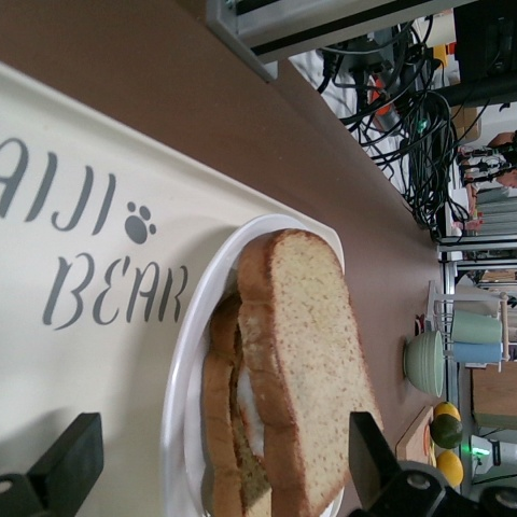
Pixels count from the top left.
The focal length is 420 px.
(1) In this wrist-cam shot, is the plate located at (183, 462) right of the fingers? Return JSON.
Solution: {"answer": false}
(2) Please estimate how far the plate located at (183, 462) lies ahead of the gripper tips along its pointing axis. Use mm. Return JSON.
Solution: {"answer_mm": 7}
